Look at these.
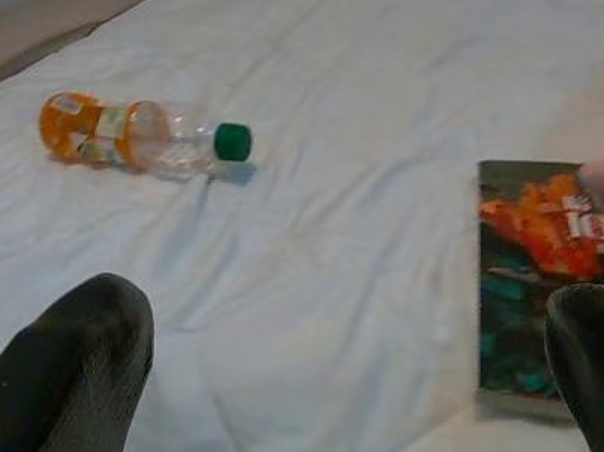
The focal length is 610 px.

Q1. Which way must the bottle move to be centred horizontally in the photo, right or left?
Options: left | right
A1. right

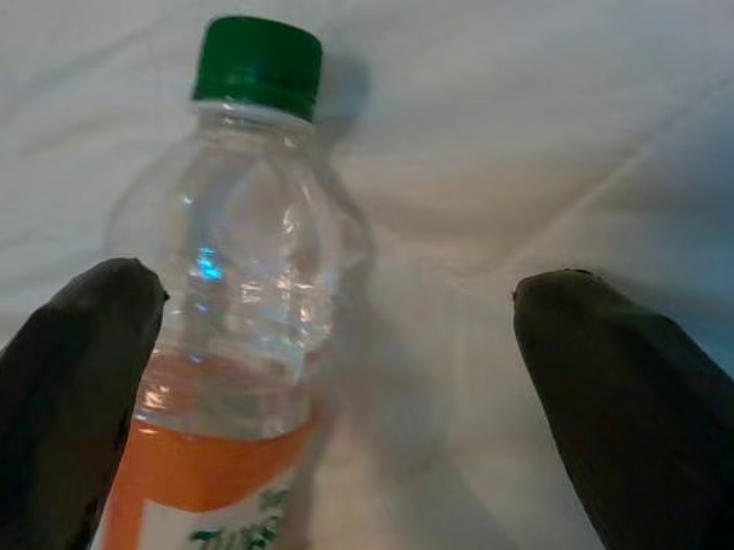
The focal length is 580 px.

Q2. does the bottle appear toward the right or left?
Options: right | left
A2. left

